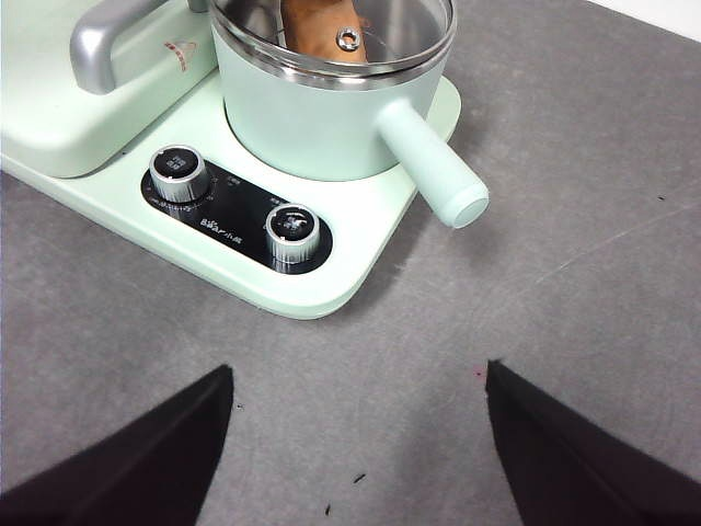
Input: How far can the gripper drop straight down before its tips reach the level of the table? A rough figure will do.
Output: 20 cm
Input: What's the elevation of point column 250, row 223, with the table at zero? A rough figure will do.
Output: 6 cm
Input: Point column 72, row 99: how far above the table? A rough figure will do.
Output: 9 cm
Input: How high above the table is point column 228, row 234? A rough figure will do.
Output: 6 cm
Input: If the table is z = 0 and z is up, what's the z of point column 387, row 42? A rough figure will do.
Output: 10 cm
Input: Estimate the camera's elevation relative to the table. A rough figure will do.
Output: 32 cm
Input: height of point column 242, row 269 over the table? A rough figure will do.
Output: 6 cm
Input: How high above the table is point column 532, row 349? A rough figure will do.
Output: 0 cm
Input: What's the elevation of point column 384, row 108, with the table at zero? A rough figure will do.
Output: 12 cm
